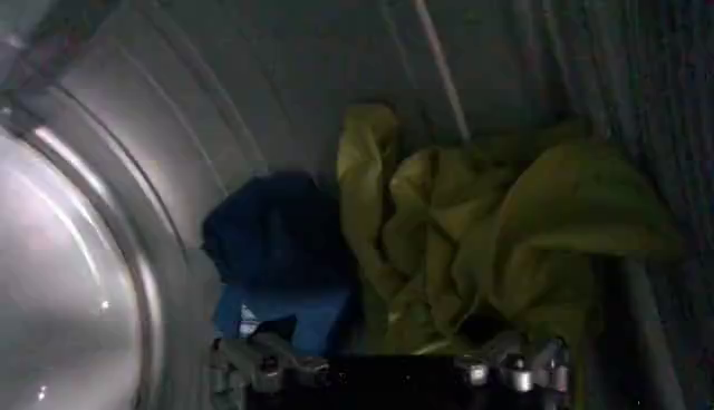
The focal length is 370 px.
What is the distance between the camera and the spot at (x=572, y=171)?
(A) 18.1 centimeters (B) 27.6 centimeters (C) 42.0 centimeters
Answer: A
